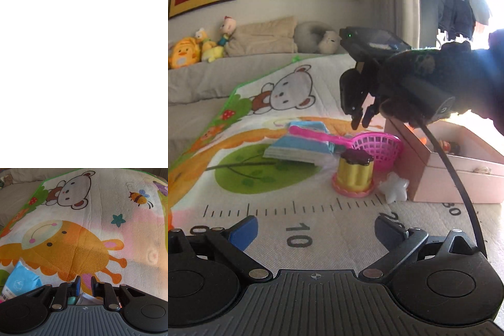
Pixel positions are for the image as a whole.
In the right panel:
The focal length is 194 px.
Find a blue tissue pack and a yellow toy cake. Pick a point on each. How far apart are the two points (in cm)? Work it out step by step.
Blue tissue pack: pixel (299, 147), depth: about 26.6 cm
Yellow toy cake: pixel (354, 172), depth: about 22.1 cm
Difference in the image plane: about 7.4 cm
Depth difference = 26.6 - 22.1 = 4.5 cm
Straight-line distance = sqrt(difference in the image plane^2 + depth difference^2) = sqrt(7.4^2 + 4.5^2) = 8.7 cm
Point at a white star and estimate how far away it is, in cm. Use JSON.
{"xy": [393, 190], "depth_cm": 21.5}
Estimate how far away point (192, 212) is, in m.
0.186
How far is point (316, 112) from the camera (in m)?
0.587
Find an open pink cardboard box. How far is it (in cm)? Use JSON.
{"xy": [440, 183], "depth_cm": 19.9}
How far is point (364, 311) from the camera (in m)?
0.043
